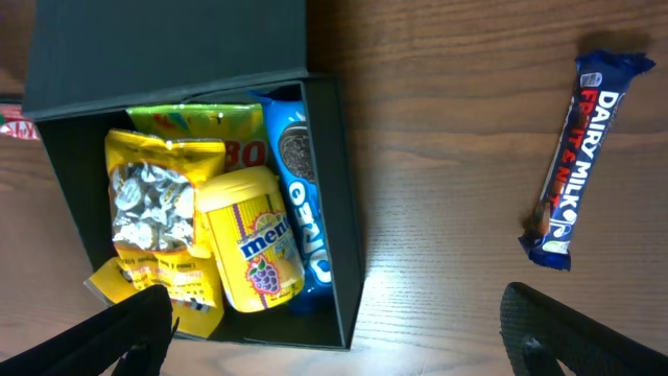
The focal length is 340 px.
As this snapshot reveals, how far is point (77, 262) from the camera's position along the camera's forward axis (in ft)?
1.240

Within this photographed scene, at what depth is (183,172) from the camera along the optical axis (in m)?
0.252

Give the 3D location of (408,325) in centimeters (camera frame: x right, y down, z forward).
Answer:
(7.1, 12.6, 30.7)

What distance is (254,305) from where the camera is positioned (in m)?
0.221

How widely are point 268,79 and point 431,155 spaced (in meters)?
0.136

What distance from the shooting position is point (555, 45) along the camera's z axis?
0.702 feet

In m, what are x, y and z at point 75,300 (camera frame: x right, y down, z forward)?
(-0.304, 0.136, 0.400)

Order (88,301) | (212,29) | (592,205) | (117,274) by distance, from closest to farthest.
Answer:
(212,29) < (592,205) < (117,274) < (88,301)

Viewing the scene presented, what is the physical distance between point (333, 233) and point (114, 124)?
0.689 ft

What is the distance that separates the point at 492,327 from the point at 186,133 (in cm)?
30.8

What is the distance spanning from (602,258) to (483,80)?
0.161 metres

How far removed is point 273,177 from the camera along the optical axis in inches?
9.41

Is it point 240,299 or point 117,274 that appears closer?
point 240,299

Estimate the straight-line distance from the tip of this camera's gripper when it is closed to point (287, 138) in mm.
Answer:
150

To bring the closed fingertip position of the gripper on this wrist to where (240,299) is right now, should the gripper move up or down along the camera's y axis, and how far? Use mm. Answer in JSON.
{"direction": "down", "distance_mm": 39}

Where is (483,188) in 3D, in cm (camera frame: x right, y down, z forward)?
(11.5, 0.2, 25.3)

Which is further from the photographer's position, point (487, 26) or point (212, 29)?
point (487, 26)

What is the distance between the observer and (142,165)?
26.1 cm

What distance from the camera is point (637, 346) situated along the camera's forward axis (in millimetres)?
60

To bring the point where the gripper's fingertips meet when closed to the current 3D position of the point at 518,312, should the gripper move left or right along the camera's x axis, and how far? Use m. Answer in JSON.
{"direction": "right", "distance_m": 0.049}

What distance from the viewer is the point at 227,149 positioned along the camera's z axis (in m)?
0.272

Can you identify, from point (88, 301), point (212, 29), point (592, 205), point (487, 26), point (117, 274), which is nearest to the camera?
point (212, 29)

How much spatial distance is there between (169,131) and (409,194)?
20.7 centimetres

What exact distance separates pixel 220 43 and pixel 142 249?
17.8 cm

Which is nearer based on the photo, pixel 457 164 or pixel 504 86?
pixel 504 86

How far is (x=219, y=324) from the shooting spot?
26.6 cm

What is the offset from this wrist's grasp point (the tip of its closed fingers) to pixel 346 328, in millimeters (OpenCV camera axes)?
(10, 60, 132)
